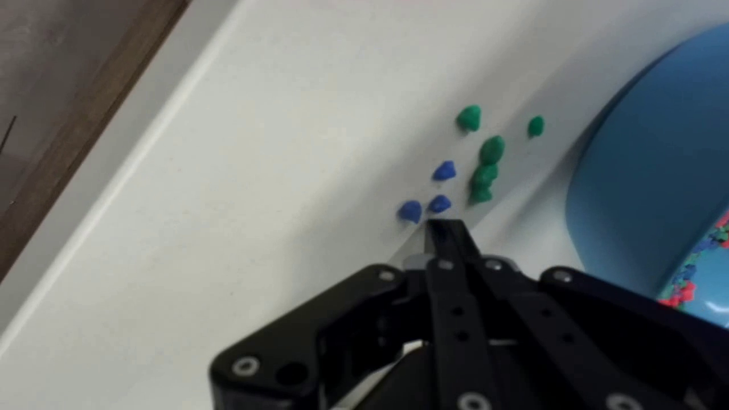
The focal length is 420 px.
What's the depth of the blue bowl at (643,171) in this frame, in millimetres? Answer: ~138 mm
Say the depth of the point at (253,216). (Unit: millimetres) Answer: ~131 mm
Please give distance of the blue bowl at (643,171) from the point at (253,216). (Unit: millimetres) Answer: ~128 mm
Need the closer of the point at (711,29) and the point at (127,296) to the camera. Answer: The point at (127,296)
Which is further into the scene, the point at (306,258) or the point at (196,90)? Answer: The point at (306,258)
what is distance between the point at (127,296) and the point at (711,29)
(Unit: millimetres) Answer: ~230 mm
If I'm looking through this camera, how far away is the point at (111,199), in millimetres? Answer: ~110 mm
